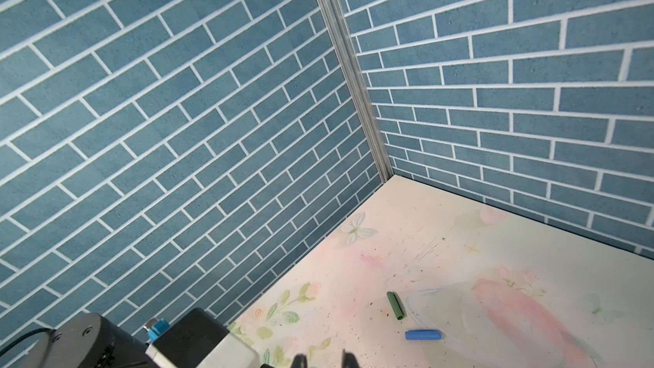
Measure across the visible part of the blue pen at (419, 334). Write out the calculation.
Real span ≈ 5.9 cm
Edges: (405, 334), (440, 334)
Span in pixels = 440 − 405 = 35 px
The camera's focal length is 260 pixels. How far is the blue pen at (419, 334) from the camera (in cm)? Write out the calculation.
Depth = focal length × real span / span in pixels = 260 × 5.9 / 35 = 43.8 cm
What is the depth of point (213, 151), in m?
0.589
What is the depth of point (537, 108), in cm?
40.5
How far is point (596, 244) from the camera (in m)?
0.444
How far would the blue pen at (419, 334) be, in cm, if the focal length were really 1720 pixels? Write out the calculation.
Depth = focal length × real span / span in pixels = 1720 × 5.9 / 35 = 289.9 cm
